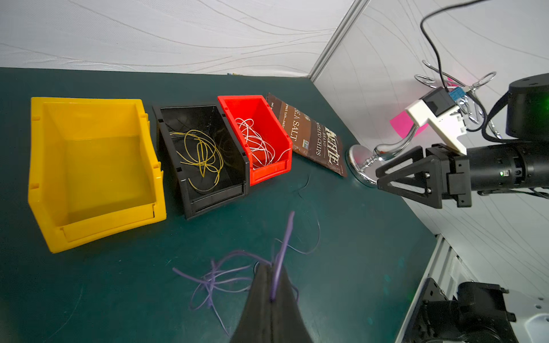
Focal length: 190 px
Question: To get the yellow bin seen at (96, 191) more centred, should the arm rotate the camera a bit right?
Answer: no

Question: If the hand sits mid-frame, which side of it, left or right, has less room to spare because of the yellow bin seen at (96, 191)?
Answer: left

